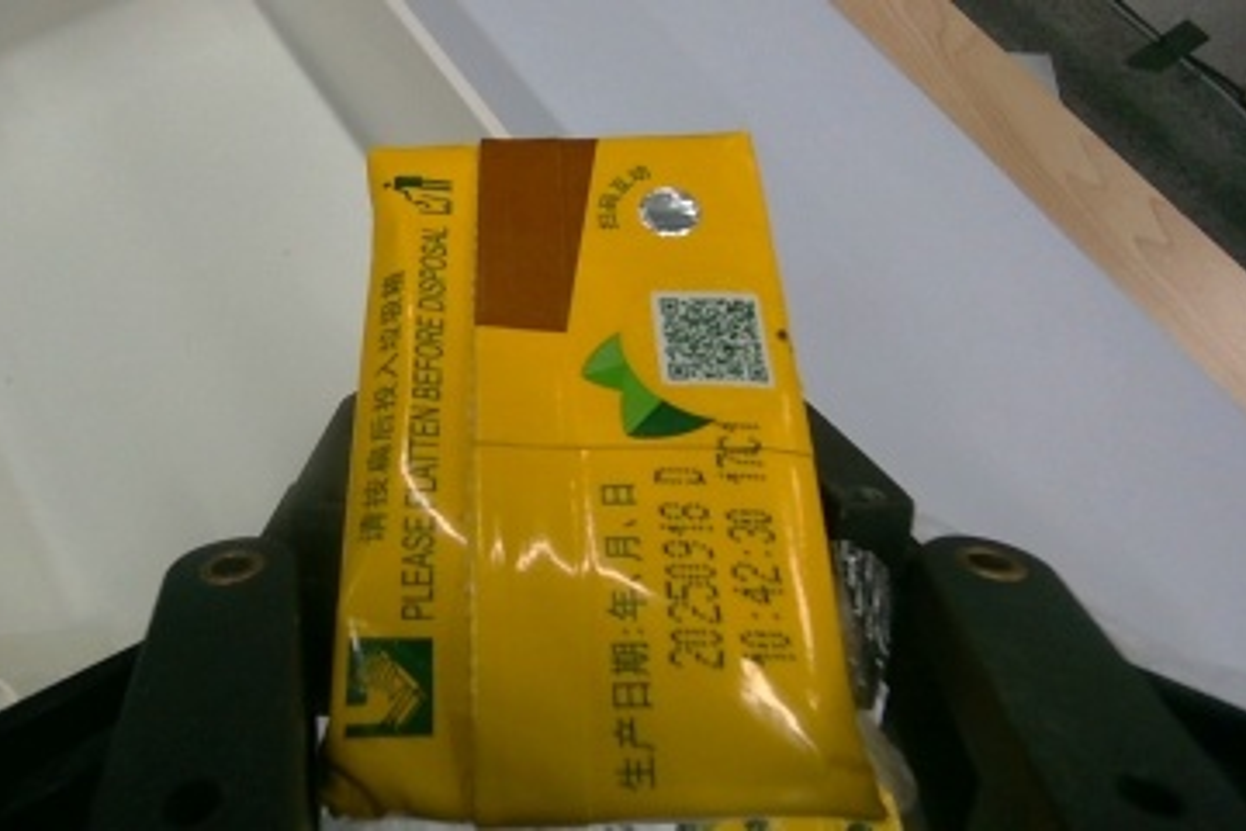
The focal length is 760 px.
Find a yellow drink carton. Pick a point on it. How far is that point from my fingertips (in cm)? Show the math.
Where the fingertips would meet: at (584, 458), depth ≈ 11.2 cm
Yellow drink carton: at (597, 503), depth ≈ 7.3 cm
Ahead = object depth − fingertip depth = 7.3 − 11.2 = -3.9 cm
Right of the fingertips ≈ -0.2 cm
Down from the fingertips ≈ 0.2 cm
Total distance = √(ahead² + right² + down²) = √((-3.9)² + (-0.2)² + 0.2²) = 3.9 cm
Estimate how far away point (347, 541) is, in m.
0.074
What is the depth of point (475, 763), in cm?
6.4
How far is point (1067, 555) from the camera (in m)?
0.252
